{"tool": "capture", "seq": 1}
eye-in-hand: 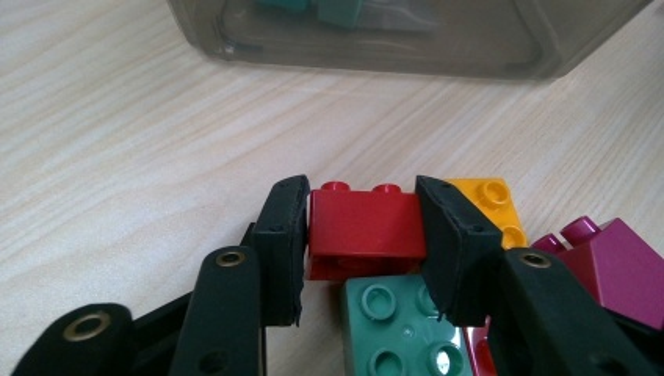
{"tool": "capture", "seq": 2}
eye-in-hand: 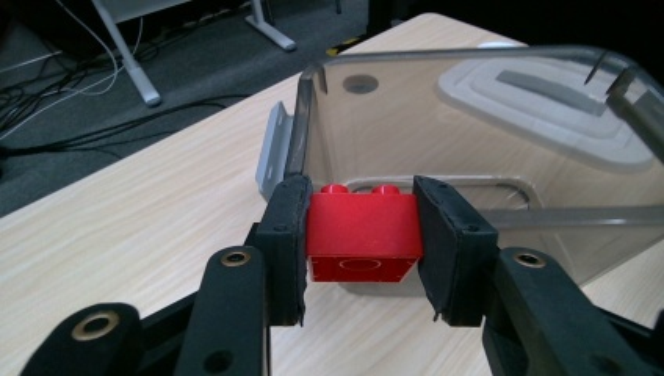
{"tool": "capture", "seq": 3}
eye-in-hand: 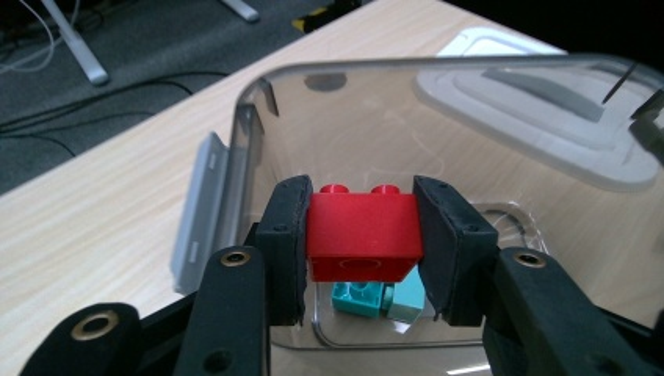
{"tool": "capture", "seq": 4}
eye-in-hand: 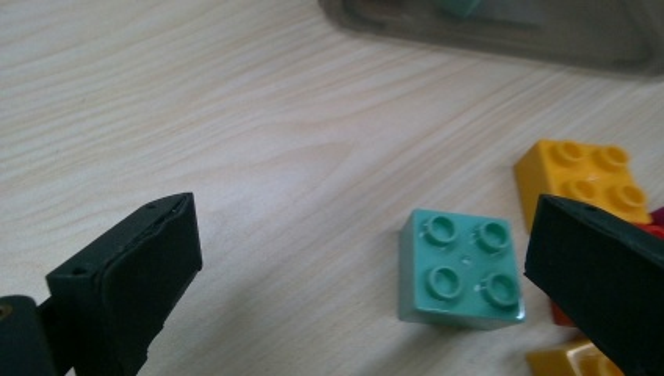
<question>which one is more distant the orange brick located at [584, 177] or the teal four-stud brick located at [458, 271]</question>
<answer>orange brick</answer>
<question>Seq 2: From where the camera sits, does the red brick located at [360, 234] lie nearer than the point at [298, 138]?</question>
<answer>yes</answer>
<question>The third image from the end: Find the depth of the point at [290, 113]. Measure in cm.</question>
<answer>44</answer>
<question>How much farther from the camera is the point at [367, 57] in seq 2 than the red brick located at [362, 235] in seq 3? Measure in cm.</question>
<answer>17</answer>
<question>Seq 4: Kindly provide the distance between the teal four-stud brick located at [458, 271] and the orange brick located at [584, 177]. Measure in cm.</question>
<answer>6</answer>
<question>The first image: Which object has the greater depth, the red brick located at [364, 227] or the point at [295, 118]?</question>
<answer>point at [295, 118]</answer>
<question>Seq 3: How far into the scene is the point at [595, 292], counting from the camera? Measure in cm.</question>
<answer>25</answer>
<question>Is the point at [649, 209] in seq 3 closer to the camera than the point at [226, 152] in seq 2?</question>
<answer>yes</answer>
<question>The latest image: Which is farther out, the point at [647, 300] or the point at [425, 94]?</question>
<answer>point at [425, 94]</answer>
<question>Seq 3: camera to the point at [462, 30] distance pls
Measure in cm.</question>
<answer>46</answer>
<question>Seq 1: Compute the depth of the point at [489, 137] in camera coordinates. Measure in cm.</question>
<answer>15</answer>
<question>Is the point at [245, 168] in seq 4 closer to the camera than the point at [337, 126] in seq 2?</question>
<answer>yes</answer>
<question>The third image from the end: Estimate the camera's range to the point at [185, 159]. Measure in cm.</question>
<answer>39</answer>
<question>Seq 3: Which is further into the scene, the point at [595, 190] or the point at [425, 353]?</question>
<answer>point at [595, 190]</answer>
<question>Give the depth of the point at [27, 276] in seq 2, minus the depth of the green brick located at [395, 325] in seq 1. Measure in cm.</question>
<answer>21</answer>
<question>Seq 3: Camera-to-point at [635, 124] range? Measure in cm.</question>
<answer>20</answer>
